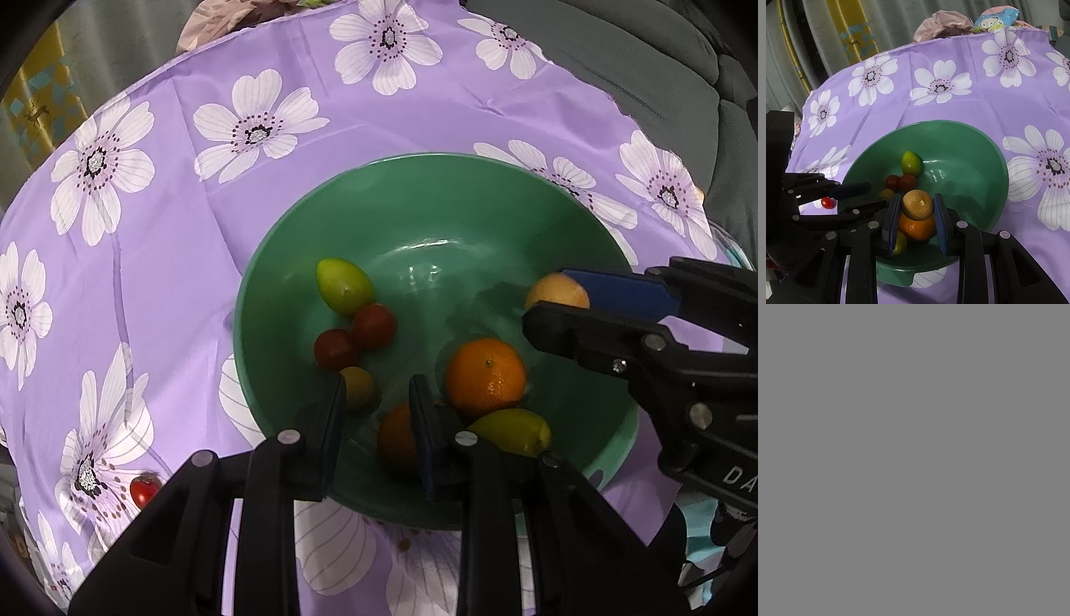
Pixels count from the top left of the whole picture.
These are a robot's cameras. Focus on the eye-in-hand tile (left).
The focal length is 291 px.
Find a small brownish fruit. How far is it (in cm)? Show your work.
Pixel: (359, 388)
Edges: (355, 366), (363, 408)
Size in the image = √((363 - 355)² + (408 - 366)²) = 43 px
Actual size ≈ 2.4 cm
Distance = focal length · actual size / size in the image = 291 · 2.4 / 43 = 16.2 cm
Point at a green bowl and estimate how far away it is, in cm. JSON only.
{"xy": [426, 200], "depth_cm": 19.5}
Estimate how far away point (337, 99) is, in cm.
43.5
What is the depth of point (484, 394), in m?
0.13
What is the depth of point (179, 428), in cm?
15.6
